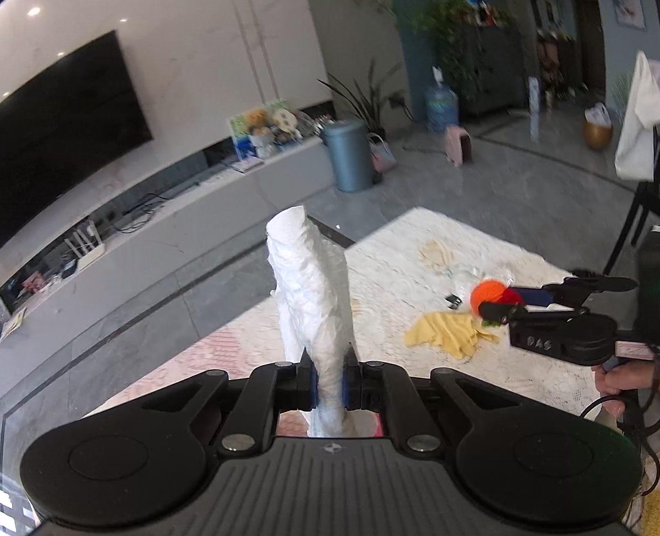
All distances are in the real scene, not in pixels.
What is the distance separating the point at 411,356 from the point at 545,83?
4290mm

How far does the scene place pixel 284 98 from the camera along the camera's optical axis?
1.76 m

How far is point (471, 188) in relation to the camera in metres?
1.56

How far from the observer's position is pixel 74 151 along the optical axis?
1115 mm

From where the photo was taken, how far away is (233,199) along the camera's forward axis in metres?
1.62

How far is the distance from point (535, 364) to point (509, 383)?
0.166 ft

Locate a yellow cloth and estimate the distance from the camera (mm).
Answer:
[447,336], 431 mm

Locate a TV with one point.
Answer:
(55, 133)

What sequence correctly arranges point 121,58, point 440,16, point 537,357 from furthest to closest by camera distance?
point 440,16
point 121,58
point 537,357

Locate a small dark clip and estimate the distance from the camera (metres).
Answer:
(453,300), 0.478 metres

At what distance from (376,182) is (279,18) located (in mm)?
1237

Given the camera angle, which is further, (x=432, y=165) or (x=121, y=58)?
(x=432, y=165)

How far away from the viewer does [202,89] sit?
1463 millimetres

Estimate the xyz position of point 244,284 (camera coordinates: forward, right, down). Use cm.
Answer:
(134.7, -37.3, 7.3)

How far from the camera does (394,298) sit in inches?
20.44

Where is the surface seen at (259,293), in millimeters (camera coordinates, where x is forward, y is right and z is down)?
(1273, -289, 106)

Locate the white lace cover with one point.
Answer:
(415, 255)

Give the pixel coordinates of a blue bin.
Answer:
(347, 155)

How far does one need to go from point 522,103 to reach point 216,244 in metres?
3.36

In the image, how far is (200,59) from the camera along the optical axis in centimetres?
136.5

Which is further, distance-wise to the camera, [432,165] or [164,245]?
[432,165]

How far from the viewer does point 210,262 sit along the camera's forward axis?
61.65 inches

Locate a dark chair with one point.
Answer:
(644, 204)
